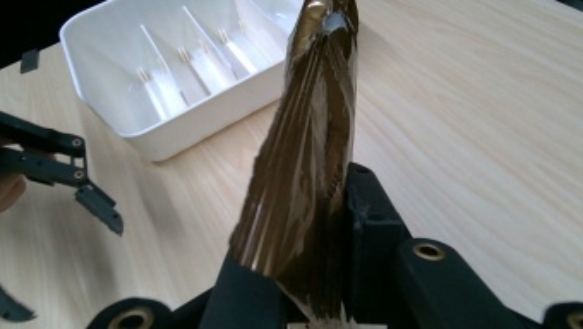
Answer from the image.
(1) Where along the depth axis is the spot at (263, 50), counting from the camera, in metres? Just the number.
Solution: 0.406
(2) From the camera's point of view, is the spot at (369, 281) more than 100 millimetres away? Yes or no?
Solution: no
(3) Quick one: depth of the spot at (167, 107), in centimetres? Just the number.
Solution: 38.3
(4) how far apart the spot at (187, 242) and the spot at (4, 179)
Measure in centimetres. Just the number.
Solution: 13.3
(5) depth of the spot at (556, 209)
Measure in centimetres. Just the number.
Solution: 26.1
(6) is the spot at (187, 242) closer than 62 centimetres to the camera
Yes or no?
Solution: yes
